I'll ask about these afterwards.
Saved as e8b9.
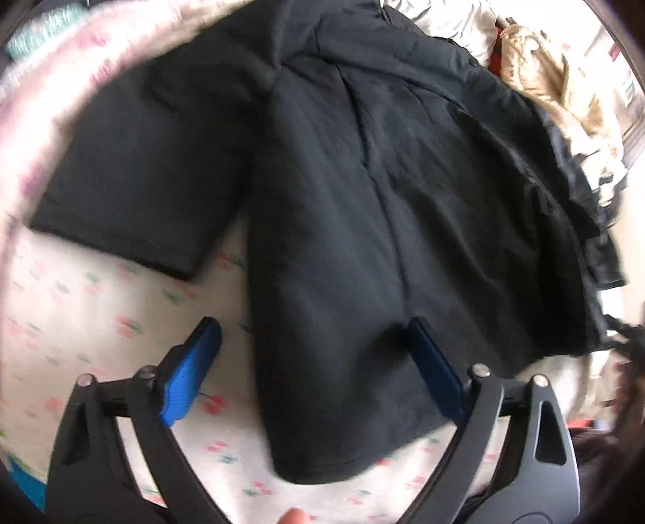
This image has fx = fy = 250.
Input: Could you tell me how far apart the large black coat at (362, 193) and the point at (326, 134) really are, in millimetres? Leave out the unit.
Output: 48
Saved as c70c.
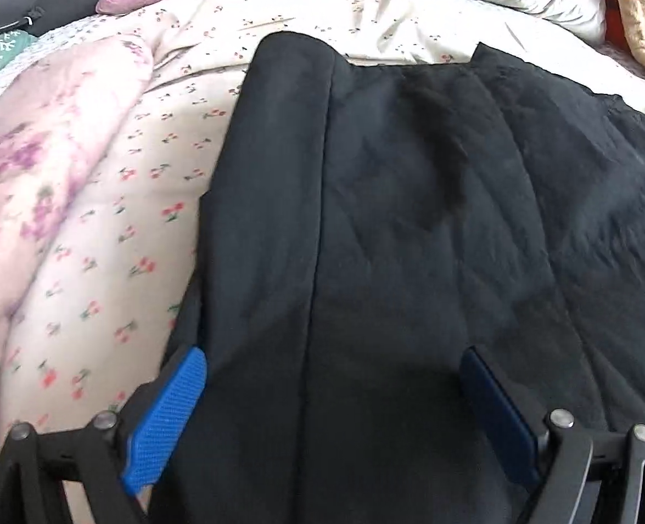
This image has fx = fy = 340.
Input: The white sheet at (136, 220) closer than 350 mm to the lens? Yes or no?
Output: yes
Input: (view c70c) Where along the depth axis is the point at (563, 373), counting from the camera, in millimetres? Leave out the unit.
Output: 112
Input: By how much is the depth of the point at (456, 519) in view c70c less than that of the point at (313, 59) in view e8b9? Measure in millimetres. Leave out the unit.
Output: 125
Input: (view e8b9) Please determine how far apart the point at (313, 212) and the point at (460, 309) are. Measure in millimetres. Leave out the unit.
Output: 105
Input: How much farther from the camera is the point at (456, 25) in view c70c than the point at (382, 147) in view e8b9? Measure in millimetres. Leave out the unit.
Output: 119
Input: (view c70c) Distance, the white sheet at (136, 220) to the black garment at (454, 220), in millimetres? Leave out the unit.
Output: 185
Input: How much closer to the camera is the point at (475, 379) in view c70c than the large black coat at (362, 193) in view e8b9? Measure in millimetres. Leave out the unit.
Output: 34
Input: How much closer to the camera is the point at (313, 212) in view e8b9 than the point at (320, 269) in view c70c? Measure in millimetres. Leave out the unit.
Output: 45
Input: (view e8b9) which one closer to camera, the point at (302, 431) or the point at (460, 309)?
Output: point at (302, 431)
